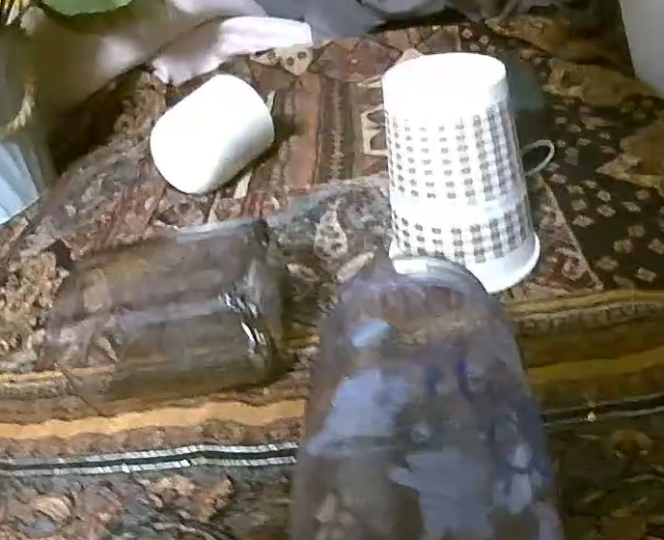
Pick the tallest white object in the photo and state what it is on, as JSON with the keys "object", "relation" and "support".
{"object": "white checked cup", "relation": "on", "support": "patterned cloth or rug"}

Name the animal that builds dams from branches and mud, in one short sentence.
The beaver builds dams from branches and mud.

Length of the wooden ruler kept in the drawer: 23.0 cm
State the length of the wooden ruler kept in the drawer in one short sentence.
The wooden ruler kept in the drawer is 23.0 cm long.

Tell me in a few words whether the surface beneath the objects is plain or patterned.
It is patterned.

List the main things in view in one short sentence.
In view are a white checked cup, a smaller plain white cylindrical object, a clear dark-looking container and a see-through bluish object, with a patterned cloth or rug beneath.

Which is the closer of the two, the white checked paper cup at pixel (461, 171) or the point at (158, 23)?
the white checked paper cup at pixel (461, 171)

